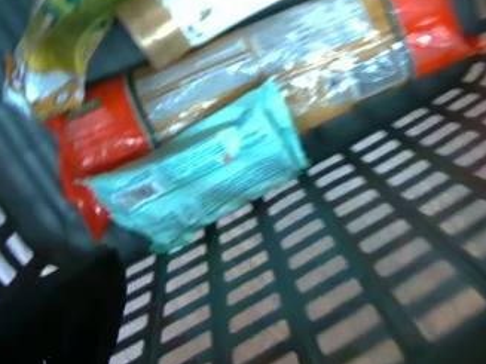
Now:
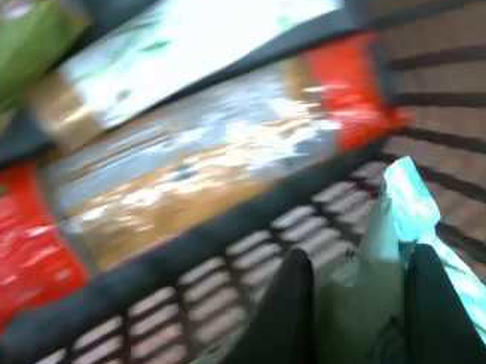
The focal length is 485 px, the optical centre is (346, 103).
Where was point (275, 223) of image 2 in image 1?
[354, 147]
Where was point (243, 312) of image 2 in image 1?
[324, 222]
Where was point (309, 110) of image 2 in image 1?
[386, 33]
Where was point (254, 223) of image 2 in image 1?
[334, 146]
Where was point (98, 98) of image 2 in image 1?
[182, 16]
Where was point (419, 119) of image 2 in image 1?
out of view
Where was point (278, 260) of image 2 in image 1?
[356, 178]
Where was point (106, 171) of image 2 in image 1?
[191, 87]
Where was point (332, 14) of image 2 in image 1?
out of view
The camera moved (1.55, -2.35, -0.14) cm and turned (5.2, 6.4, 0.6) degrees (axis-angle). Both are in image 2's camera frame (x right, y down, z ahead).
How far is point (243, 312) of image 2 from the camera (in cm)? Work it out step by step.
Match in image 1: (324, 222)
Lens distortion: small
Corrected for the turn = (324, 222) rotated by (-5.2, -6.4, -0.6) degrees = (269, 272)
Disparity in y = 272 - 312 = -40 px
Pixels from centre = 272 - 103 = 169 px
Depth = (focal length · move down - pixels from centre · move ahead) / disparity = (485 · (-2.35) - 169 · (-0.14)) / (-40) = (-1139.75 - (-23.66)) / (-40) = -1116.09 / (-40) = 27.9 cm
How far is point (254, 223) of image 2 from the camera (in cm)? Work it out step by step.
Match in image 1: (334, 146)
Lens distortion: small
Corrected for the turn = (334, 146) rotated by (-5.2, -6.4, -0.6) degrees = (280, 192)
Disparity in y = 192 - 223 = -31 px
Pixels from centre = 192 - 103 = 89 px
Depth = (focal length · move down - pixels from centre · move ahead) / disparity = (485 · (-2.35) - 89 · (-0.14)) / (-31) = (-1139.75 - (-12.46)) / (-31) = -1127.29 / (-31) = 36.4 cm
